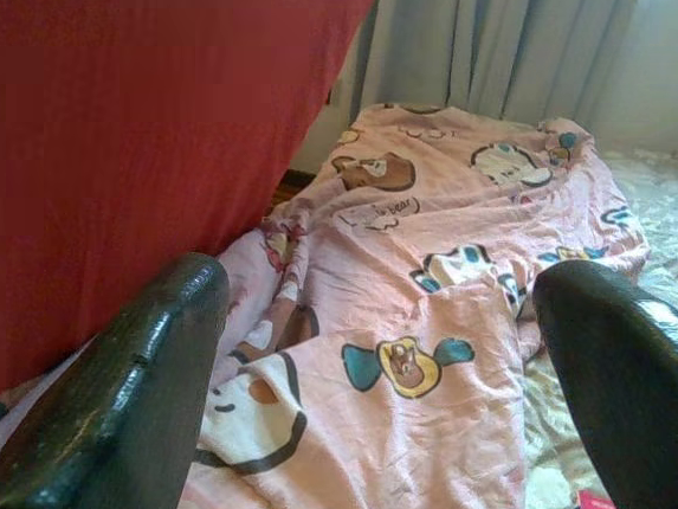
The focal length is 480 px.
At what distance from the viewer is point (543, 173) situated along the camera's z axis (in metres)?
1.012

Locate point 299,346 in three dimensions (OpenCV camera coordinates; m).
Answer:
(-0.038, 0.089, 0.455)

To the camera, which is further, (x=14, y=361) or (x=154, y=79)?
(x=14, y=361)

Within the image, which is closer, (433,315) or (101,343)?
(101,343)

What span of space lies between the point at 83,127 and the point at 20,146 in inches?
1.61

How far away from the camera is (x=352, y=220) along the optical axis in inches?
30.42

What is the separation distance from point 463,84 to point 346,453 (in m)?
1.234

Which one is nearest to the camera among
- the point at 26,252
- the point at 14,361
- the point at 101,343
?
the point at 101,343

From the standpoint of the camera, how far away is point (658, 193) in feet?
3.580

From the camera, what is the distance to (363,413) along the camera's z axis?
1.405ft

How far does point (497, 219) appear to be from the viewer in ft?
2.715

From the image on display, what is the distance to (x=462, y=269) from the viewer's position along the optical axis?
682 mm

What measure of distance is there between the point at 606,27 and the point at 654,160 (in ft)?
1.248

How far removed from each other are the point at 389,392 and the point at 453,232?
1.298ft

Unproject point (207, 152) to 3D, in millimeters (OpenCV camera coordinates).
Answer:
(-123, -95, 442)

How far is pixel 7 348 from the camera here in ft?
1.163

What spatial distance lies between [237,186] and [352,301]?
7.72 inches

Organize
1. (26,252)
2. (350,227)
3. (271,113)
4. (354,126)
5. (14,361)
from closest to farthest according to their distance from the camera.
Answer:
(26,252) → (14,361) → (271,113) → (350,227) → (354,126)

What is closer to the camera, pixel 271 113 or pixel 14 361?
pixel 14 361

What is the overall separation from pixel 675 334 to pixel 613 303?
0.010 m

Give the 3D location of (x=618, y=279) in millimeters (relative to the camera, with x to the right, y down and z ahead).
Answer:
(49, 4, 81)

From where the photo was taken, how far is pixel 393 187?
87.9 centimetres

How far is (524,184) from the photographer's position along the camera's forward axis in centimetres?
96.2
